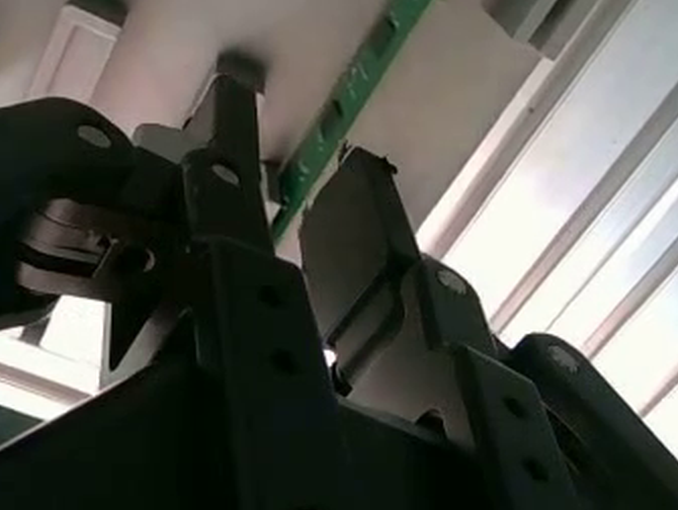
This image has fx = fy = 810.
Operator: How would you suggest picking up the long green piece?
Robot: Close the jaws gently across its narrow width, keeping clear of the surface around it.
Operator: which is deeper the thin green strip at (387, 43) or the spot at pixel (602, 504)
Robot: thin green strip at (387, 43)
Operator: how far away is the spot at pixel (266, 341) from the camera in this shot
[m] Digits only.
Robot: 0.086
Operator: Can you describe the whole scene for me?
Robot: Black gripper parts with bolted joints fill the lower part and left side of the view, mostly in shadow. Behind them a long green strip runs diagonally over a pale surface. On the right there are bright white panels with slanted bands, lit much more strongly than the gripper.
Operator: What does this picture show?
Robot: It shows a dark mechanical gripper seen close up, with a green strip and pale surfaces behind it.
